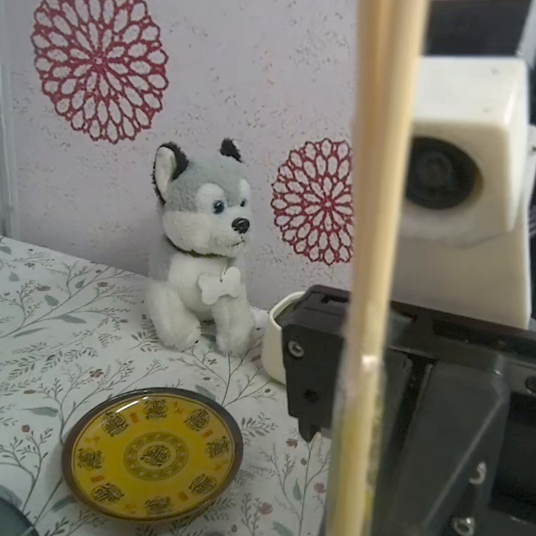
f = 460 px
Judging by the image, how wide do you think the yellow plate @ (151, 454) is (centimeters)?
15.1
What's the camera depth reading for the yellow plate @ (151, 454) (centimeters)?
42.4
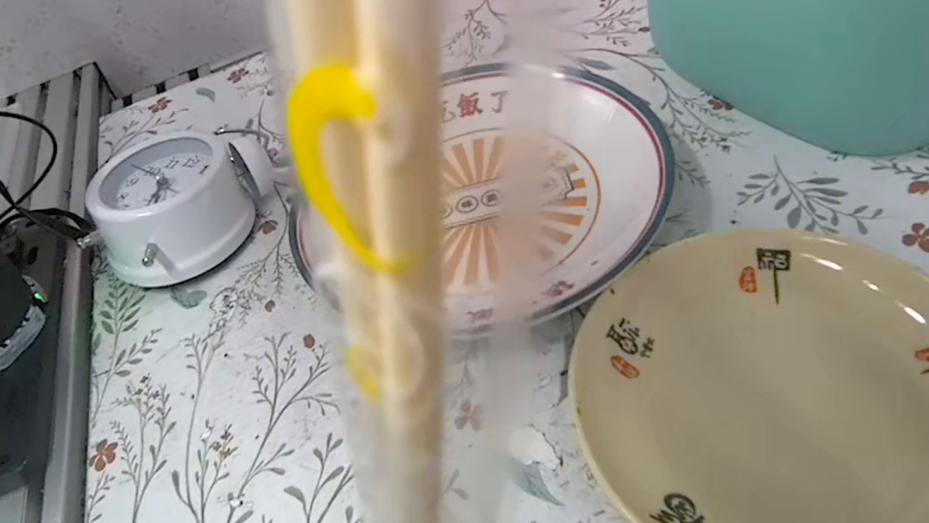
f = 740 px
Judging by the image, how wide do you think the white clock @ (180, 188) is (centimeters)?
10.2
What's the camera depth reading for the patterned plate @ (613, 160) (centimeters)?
38.8
